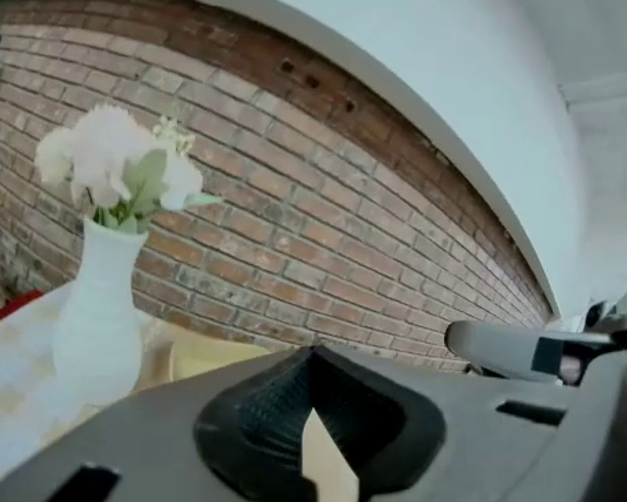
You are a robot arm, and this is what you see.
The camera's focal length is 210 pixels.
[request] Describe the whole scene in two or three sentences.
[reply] A white vase holding pale flowers and green leaves stands on a light checkered surface at the left, with a yellowish object beside it. Behind it is a reddish-brown brick wall, with a smooth white surface curving above it. Grey and black gripper parts fill the bottom of the view, and more grey and black equipment is at the right.
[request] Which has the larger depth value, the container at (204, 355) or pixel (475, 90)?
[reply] Pixel (475, 90), by depth.
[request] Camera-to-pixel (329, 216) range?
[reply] Roughly 55.5cm.
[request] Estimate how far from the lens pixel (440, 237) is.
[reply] About 69.6cm.
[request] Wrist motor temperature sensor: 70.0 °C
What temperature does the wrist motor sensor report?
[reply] 70.0 °C
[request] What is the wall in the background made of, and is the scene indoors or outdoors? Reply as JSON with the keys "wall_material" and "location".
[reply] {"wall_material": "brick", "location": "indoors"}
